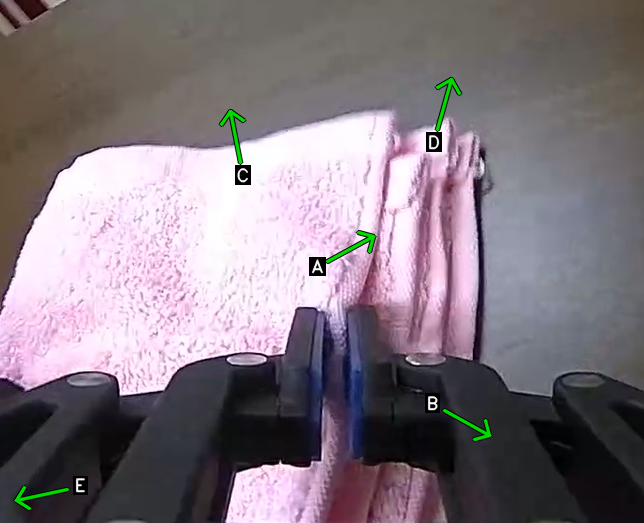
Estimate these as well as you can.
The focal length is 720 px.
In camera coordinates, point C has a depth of 275 mm.
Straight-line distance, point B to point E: 51 mm.
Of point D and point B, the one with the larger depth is point D.
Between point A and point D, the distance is 80 mm.
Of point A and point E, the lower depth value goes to point E.
